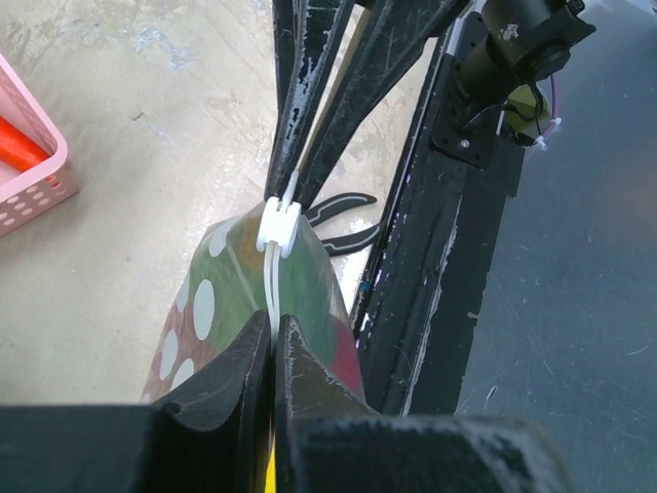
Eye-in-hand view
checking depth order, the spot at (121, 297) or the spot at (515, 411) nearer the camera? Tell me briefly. I'd say the spot at (121, 297).
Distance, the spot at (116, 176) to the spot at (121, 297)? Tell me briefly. About 11.0 cm.
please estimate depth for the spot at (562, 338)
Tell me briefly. Estimated at 47.4 cm.
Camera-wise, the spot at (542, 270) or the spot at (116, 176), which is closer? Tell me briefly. The spot at (116, 176) is the nearer one.
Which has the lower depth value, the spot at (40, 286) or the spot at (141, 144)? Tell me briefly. Closer: the spot at (40, 286)
